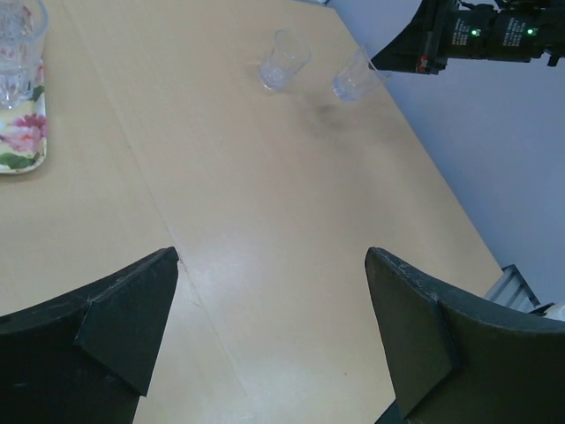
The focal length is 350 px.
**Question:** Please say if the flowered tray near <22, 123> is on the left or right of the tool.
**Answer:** left

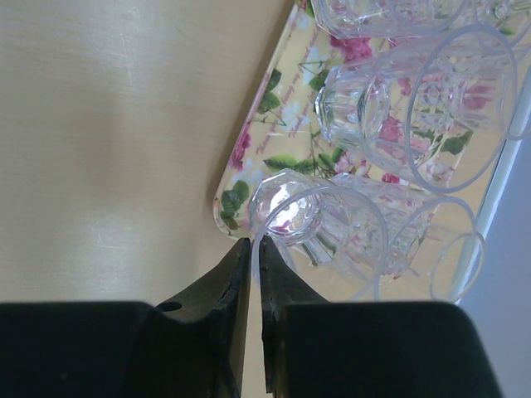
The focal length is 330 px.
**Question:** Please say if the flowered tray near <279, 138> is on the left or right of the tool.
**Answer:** right

